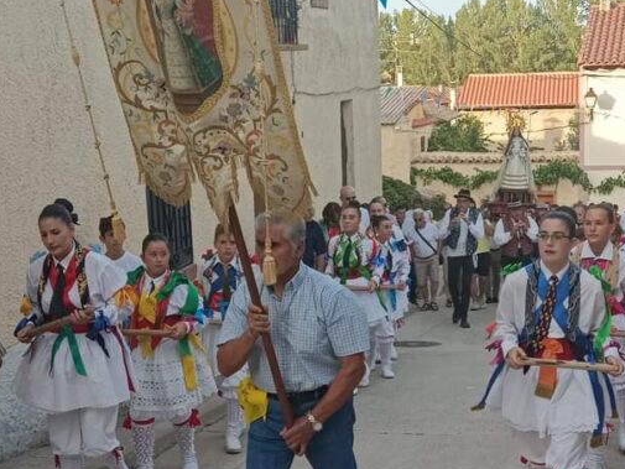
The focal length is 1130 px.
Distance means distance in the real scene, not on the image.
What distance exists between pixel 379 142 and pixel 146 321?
1383 centimetres

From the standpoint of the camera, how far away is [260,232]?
4.84 metres

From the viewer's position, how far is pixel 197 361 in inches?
326

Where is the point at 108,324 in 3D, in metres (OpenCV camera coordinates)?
(-1.24, 0.55, 6.90)

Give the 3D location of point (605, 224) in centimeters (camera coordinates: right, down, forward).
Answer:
(202, -7, 774)

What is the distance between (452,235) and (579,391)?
10.3 metres

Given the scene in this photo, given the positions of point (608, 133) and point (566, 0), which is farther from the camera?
point (566, 0)

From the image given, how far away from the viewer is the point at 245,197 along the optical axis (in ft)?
44.5

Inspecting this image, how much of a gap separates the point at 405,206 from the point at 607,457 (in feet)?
57.6

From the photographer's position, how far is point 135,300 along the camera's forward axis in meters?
7.79

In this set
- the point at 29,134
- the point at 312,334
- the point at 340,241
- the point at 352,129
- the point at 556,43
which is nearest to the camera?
the point at 312,334

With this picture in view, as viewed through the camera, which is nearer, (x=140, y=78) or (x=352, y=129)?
(x=140, y=78)

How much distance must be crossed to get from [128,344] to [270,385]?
314 centimetres

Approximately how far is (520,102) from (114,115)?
142ft

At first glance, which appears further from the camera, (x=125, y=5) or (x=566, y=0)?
(x=566, y=0)

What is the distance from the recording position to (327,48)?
714 inches

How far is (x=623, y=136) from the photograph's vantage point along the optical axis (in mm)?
38827

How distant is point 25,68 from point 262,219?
15.7 ft

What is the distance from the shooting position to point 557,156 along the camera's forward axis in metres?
41.1

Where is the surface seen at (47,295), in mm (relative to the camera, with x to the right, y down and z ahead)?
(-1596, 366, 6827)

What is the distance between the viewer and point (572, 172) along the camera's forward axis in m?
37.7

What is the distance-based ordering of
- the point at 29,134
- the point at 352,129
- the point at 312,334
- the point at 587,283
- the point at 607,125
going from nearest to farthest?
1. the point at 312,334
2. the point at 587,283
3. the point at 29,134
4. the point at 352,129
5. the point at 607,125

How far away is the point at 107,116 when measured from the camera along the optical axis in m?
10.3
